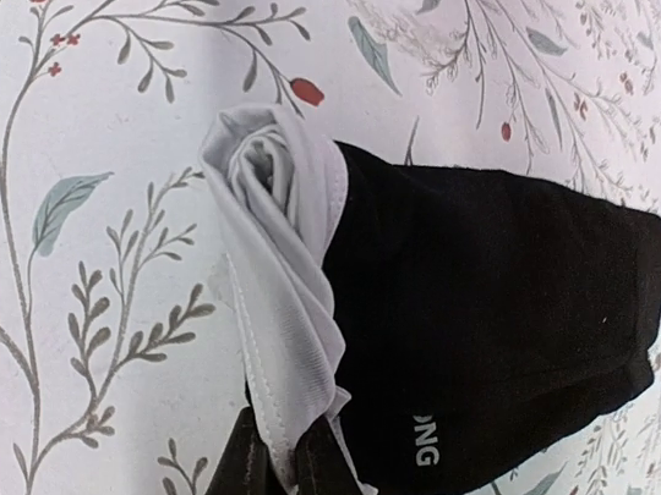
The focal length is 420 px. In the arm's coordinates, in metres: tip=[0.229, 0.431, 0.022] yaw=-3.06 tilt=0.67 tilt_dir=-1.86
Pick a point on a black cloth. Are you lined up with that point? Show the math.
Black cloth: pixel (500, 295)
Going straight down, the gripper lands at: (282, 422)
Gap right in the picture ≈ 0.065 m
Gap up in the picture ≈ 0.028 m
Picture right, in the arm's axes = (cos(yaw), sin(yaw)) = (cos(-3.06), sin(-3.06)) = (-0.997, -0.082)
Picture up, in the arm's axes = (-sin(yaw), cos(yaw)) = (0.082, -0.997)
Move = gap right × picture right + gap up × picture up = 0.065 × (-0.997, -0.082) + 0.028 × (0.082, -0.997) = (-0.063, -0.033) m
Goal = tip + move = (0.229, 0.431) + (-0.063, -0.033) = (0.166, 0.398) m
Distance to move = √((-0.063)² + (-0.033)²) = 0.071 m
Lined up (within 0.02 m)? 0.071 ≥ 0.02, so no
